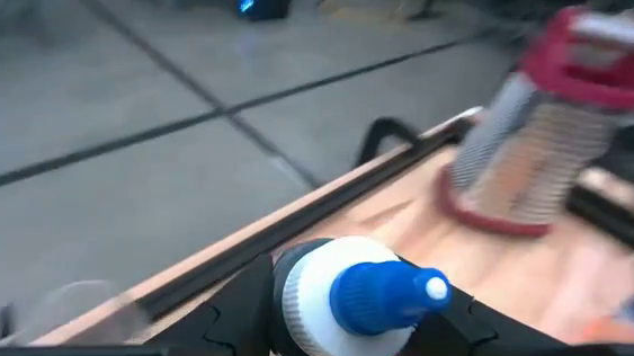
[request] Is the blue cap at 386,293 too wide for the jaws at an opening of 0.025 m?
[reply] no
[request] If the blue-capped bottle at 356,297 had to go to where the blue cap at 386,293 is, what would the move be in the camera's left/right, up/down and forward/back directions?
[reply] 0.004 m to the right, 0.002 m up, 0.005 m back
